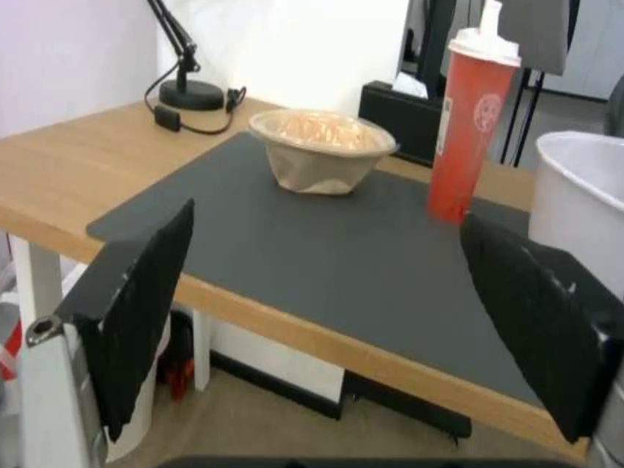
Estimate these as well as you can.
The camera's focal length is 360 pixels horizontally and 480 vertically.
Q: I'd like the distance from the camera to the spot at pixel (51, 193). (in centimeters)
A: Roughly 39.6 centimeters
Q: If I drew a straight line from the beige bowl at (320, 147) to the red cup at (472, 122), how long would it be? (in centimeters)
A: Roughly 20.0 centimeters
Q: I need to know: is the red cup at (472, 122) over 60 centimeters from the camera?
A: No
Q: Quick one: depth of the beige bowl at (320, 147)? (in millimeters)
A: Roughly 439 millimeters
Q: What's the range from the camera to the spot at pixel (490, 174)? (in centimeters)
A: Roughly 76.3 centimeters
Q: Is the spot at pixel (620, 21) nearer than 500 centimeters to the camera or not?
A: Yes
